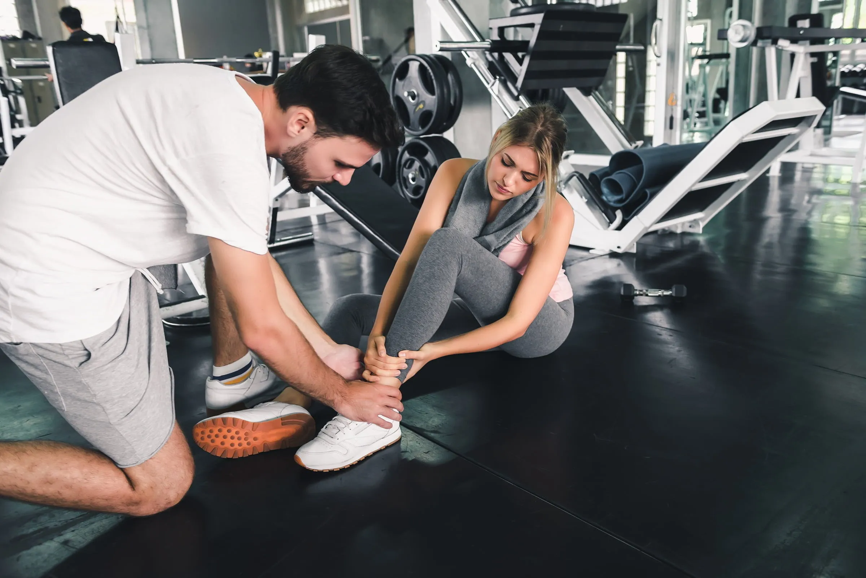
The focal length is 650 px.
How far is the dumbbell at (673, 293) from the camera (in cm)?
242.6
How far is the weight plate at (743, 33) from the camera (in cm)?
405.1
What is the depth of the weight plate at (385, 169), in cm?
401.6
